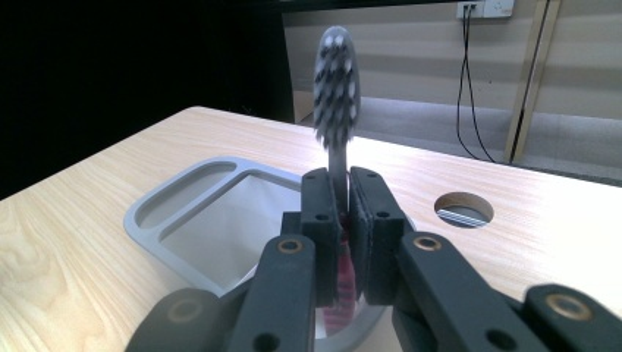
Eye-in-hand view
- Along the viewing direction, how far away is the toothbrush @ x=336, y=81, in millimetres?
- 90mm
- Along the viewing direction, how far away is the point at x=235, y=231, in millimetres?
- 227mm
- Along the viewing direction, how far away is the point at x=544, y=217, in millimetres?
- 269mm
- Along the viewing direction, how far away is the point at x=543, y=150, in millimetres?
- 1372mm
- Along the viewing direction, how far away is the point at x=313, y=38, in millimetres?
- 1607mm
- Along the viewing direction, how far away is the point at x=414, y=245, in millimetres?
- 70mm
